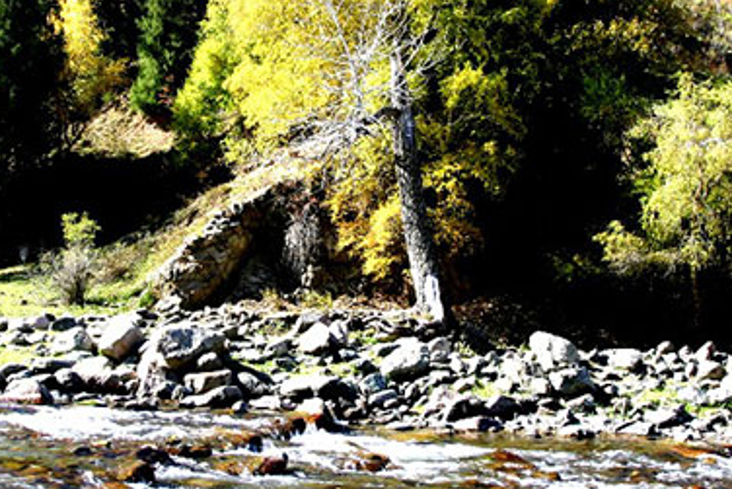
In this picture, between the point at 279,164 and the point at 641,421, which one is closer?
the point at 641,421

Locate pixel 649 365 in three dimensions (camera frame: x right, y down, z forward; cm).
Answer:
(444, 189, 1351)

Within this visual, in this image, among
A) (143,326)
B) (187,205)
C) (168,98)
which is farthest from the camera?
(168,98)

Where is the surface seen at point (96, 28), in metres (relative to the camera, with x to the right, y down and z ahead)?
(-11.71, -9.39, 33.97)

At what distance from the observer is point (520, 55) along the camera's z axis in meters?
20.5

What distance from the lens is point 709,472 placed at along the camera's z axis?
8.71 meters

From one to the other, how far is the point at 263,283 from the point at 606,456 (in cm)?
1251

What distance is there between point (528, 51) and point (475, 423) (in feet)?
41.4

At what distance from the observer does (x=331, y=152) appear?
1821cm

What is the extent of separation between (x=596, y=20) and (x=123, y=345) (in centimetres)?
1614

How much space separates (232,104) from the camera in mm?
24826

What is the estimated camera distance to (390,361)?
504 inches

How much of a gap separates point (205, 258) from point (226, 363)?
26.9 feet

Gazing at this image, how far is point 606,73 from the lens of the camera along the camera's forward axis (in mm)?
21262

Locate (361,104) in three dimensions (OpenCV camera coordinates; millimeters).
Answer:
(-123, -2965, 17089)

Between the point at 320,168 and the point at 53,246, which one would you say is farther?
the point at 53,246

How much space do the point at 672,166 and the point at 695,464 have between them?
9.27 metres

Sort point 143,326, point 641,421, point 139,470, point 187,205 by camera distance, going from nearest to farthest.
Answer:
point 139,470
point 641,421
point 143,326
point 187,205

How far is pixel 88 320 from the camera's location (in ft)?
52.4

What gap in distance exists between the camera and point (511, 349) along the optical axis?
609 inches

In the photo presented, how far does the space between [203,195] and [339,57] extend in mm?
9061

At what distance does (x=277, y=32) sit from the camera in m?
19.4

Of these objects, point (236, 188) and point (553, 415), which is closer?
point (553, 415)
